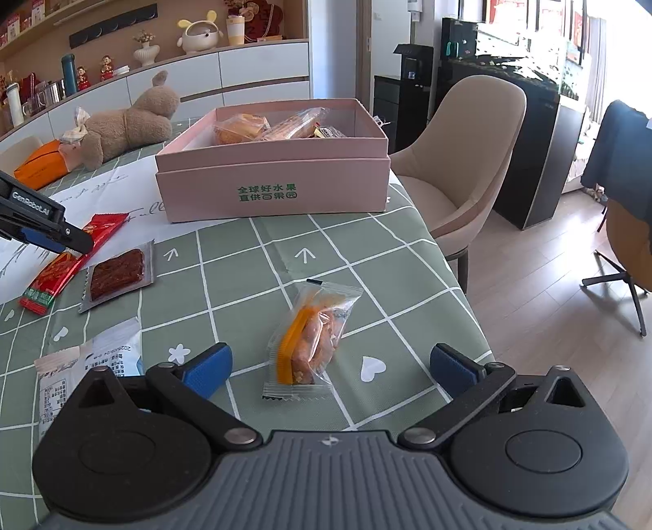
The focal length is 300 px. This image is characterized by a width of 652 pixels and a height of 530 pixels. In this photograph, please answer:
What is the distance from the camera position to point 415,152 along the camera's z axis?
102.9cm

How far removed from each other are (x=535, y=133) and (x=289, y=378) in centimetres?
185.3

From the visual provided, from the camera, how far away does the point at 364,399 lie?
0.14m

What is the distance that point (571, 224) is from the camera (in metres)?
1.71

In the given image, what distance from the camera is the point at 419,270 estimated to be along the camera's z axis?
20.2 cm

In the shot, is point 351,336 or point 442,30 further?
point 442,30

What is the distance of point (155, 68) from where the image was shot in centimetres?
90.1

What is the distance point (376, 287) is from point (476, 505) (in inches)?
6.25

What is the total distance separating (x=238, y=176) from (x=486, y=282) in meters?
1.37

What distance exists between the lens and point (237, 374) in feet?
0.48

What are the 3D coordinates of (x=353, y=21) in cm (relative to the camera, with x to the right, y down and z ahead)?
(24.5, -251.4, 223.1)

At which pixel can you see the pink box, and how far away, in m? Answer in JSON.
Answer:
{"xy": [272, 185], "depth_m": 0.235}

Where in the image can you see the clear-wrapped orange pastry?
[311,334]

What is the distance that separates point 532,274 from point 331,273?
61.55 inches

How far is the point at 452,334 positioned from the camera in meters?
0.16

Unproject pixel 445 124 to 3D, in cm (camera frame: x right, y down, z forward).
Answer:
(39.5, -51.3, 88.7)

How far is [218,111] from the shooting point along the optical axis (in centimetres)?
35.0

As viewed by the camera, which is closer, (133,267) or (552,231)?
(133,267)

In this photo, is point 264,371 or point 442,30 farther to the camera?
point 442,30
